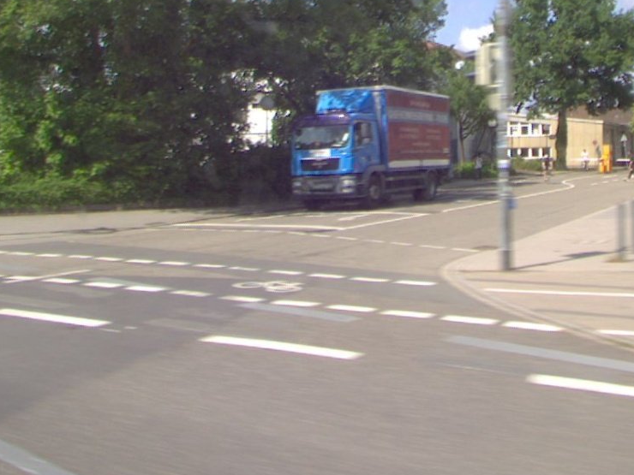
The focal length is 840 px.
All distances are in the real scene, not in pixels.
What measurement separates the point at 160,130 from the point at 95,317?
64.0 feet

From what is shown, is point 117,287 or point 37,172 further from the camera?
point 37,172

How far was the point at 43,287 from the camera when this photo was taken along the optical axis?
1050 centimetres

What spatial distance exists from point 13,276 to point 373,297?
506cm

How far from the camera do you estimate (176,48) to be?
28.4 m

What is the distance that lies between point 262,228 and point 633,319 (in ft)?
39.0

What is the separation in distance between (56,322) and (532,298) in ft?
17.2

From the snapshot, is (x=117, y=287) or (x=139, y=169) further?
(x=139, y=169)

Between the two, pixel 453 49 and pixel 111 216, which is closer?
pixel 111 216

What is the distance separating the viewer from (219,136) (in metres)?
28.9

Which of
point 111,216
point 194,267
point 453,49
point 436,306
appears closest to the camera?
point 436,306

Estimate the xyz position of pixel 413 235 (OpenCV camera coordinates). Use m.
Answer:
(2.07, -0.05, 17.95)

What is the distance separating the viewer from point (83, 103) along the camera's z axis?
85.4 feet

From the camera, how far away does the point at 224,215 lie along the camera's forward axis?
2544 centimetres

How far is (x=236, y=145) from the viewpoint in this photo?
2993 cm

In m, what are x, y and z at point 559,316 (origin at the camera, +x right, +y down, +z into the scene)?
(2.53, 0.78, 8.79)

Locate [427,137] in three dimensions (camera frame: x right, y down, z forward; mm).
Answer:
(4062, -3516, 30498)

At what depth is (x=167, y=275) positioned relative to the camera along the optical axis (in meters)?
11.6

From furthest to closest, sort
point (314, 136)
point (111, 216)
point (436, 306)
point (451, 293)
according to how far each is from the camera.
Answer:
point (314, 136), point (111, 216), point (451, 293), point (436, 306)

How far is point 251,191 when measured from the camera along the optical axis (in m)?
30.8

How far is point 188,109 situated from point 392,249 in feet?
45.0

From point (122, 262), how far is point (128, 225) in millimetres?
8959

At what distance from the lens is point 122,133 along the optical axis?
27.8 meters
